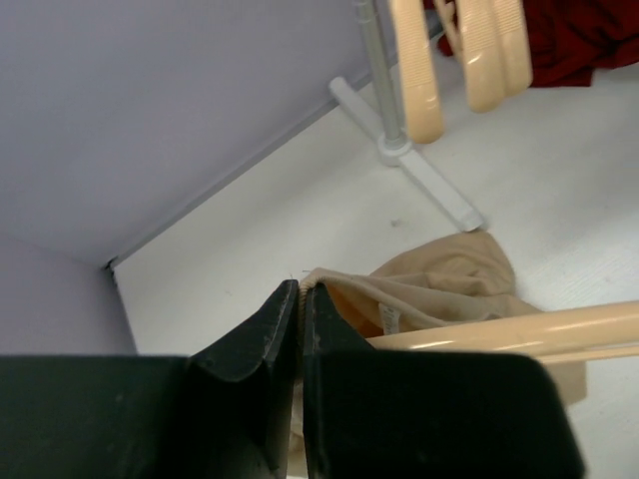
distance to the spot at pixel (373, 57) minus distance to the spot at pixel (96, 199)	-8.0 inches.
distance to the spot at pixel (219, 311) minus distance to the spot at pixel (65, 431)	24.2 inches.
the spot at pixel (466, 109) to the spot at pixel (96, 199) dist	24.7 inches.
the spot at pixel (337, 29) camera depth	24.7 inches.
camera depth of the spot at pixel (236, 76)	23.8 inches.
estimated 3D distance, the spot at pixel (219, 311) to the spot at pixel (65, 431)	25.1 inches.
